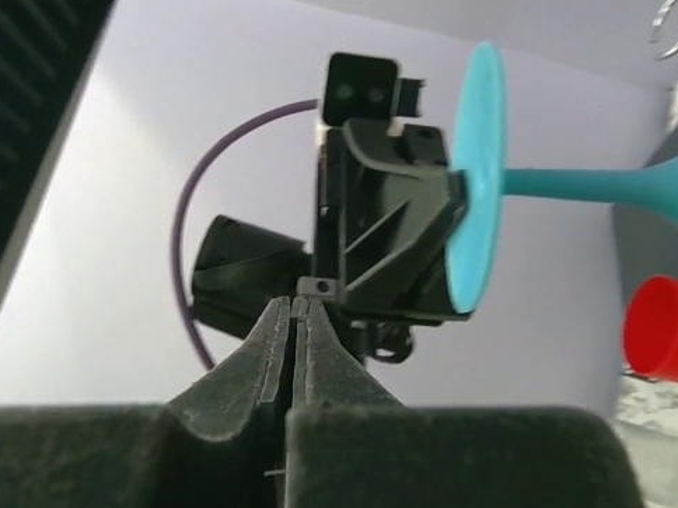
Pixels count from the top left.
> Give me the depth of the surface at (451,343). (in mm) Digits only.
837
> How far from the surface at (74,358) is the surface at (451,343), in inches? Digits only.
22.3
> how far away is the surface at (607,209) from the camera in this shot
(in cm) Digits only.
87.9
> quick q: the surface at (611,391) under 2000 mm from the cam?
Yes.
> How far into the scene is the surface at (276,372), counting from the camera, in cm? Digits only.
9.3
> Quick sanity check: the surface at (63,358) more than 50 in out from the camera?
No.
